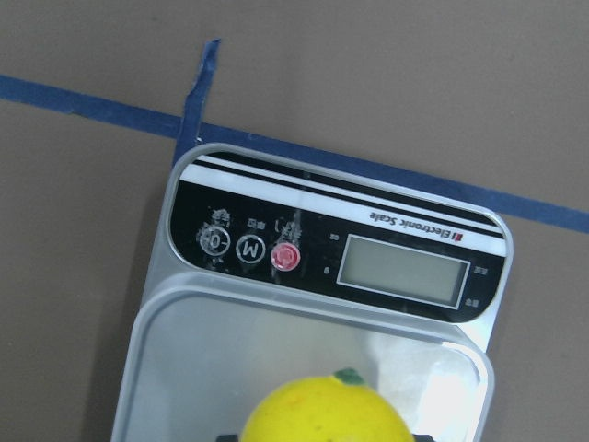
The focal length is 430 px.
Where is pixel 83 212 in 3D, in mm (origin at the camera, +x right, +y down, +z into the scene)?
(-95, -5, 192)

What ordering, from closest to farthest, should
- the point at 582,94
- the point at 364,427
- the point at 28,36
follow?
the point at 364,427 < the point at 28,36 < the point at 582,94

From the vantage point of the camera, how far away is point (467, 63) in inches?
7.76

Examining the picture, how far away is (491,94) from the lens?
0.20 meters

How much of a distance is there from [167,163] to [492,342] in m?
0.18

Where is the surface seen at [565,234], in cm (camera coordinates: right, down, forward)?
(13.3, 0.6, 20.9)

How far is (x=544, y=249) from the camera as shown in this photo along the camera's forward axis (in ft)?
0.68

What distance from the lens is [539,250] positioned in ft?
0.68

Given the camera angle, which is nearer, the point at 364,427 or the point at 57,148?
the point at 364,427

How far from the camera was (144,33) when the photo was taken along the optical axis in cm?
18.5

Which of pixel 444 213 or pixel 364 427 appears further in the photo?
pixel 444 213

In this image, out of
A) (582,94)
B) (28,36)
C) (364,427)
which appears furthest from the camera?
(582,94)

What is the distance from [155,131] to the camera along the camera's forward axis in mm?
190

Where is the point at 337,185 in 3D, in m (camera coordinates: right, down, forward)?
(0.019, -0.017, 0.191)

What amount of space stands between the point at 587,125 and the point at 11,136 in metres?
0.27

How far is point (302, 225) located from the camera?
7.45 inches

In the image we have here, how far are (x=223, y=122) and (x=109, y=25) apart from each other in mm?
63

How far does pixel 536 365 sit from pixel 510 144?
0.11 m

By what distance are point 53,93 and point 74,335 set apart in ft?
0.36

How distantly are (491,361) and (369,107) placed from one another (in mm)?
138

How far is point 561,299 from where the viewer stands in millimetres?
213

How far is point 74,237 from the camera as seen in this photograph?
0.19 m
